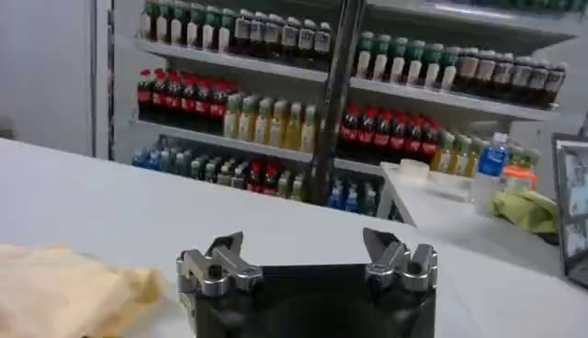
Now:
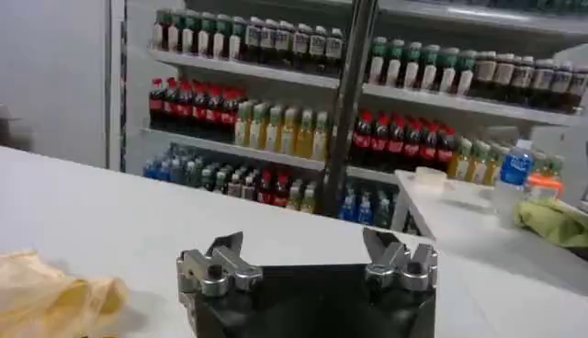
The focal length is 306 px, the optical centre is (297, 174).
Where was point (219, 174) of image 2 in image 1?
[208, 166]
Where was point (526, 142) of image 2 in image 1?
[502, 136]
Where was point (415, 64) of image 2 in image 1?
[401, 59]
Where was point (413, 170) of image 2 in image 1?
[398, 162]
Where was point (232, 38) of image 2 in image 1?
[222, 30]
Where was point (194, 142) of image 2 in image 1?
[183, 134]
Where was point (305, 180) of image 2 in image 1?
[293, 172]
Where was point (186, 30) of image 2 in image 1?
[174, 21]
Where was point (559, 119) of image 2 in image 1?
[535, 115]
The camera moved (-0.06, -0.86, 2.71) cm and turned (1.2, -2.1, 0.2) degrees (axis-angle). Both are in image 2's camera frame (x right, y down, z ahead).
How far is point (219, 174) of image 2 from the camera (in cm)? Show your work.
In image 1: (208, 166)
Lens distortion: small
Corrected for the turn = (208, 166) rotated by (-1.2, 2.1, -0.2) degrees = (220, 173)
Disparity in x = 220 - 219 = 1 px, too small to triangulate
Depth ≈ 143.7 cm
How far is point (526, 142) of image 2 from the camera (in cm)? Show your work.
In image 1: (502, 136)
Lens distortion: small
Corrected for the turn = (502, 136) rotated by (-1.2, 2.1, -0.2) degrees = (518, 141)
Disparity in x = 518 - 526 = -8 px, too small to triangulate
Depth ≈ 77.9 cm
